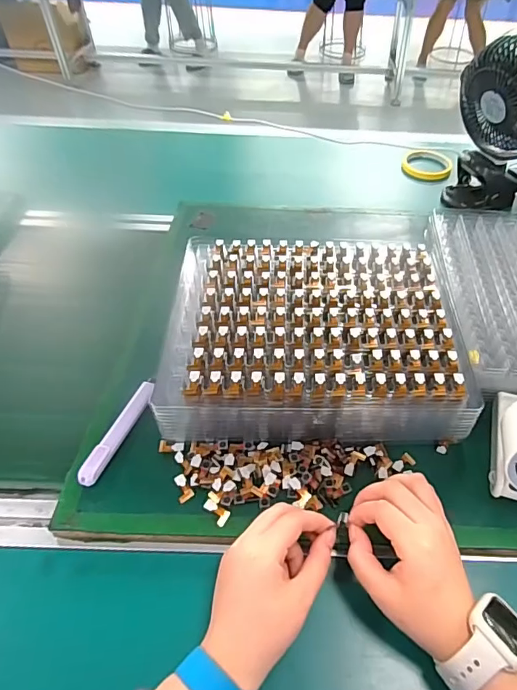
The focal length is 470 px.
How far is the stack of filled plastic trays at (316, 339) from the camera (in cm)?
48.5
